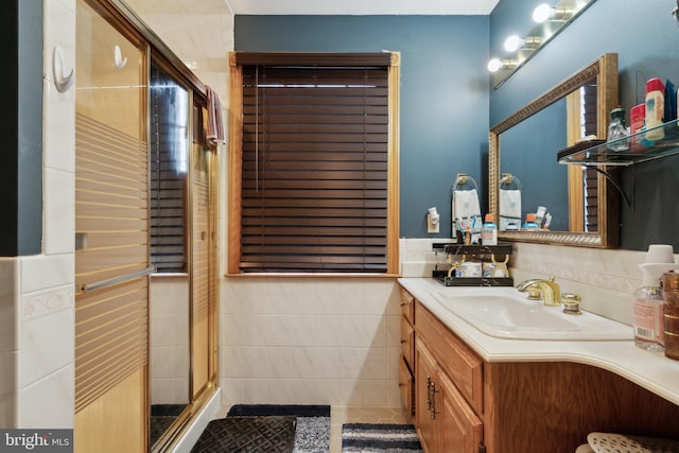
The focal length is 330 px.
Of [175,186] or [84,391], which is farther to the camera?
[175,186]

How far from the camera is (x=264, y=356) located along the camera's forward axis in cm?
221

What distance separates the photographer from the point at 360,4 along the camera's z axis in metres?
2.15

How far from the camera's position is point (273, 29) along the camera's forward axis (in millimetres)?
2256

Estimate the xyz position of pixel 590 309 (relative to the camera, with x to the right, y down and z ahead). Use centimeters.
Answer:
(99, 33, 129)

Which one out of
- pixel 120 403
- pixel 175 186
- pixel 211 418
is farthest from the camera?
pixel 211 418

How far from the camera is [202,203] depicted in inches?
79.4

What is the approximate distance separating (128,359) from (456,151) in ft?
7.12

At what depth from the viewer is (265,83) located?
224 centimetres

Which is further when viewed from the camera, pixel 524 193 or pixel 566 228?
pixel 524 193

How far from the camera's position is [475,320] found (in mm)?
1077

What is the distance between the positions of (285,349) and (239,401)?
48 cm

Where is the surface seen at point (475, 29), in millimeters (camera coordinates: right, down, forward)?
(939, -1359, 2252)

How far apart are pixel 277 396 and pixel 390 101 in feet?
7.02

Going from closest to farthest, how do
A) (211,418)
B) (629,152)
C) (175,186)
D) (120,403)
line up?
(629,152)
(120,403)
(175,186)
(211,418)

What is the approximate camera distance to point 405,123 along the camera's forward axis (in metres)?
2.25

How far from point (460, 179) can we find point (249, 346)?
182cm

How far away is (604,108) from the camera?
47.3 inches

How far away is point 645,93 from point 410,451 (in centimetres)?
188

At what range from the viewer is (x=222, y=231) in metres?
2.23

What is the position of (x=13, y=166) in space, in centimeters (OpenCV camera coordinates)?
(-76, -14, 76)

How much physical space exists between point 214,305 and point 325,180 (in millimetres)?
1108

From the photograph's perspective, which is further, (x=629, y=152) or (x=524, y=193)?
(x=524, y=193)
